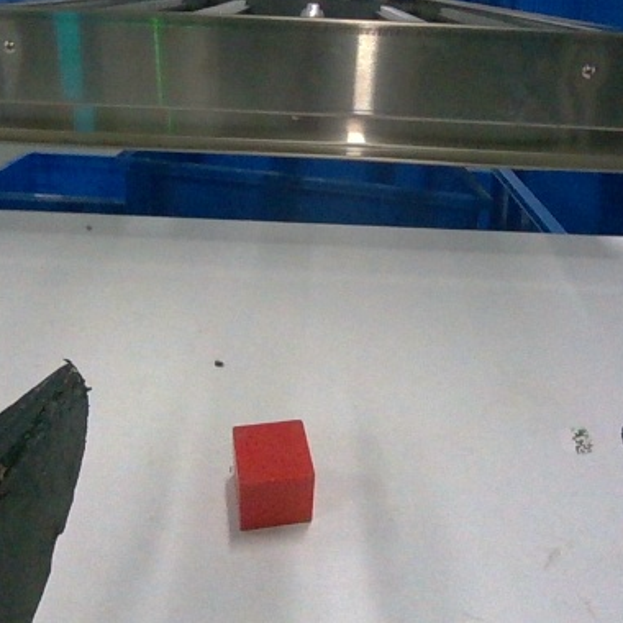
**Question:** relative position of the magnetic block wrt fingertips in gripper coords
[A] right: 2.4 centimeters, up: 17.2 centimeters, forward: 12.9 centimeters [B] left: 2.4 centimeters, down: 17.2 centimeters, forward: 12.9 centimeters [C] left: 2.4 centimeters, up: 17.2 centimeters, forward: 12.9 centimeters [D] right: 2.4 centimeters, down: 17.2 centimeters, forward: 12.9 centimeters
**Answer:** [B] left: 2.4 centimeters, down: 17.2 centimeters, forward: 12.9 centimeters

